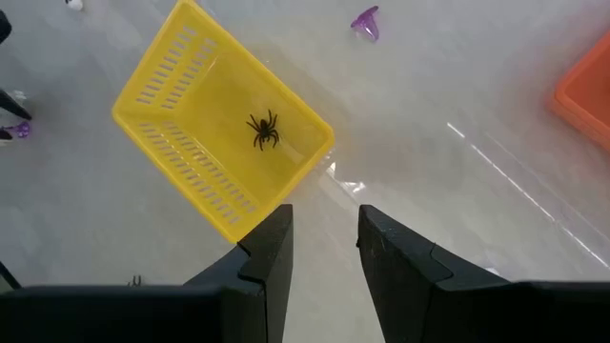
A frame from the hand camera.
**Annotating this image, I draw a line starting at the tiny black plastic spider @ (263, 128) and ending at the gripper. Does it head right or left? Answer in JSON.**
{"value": "right"}

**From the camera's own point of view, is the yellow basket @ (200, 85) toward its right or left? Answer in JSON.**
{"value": "left"}

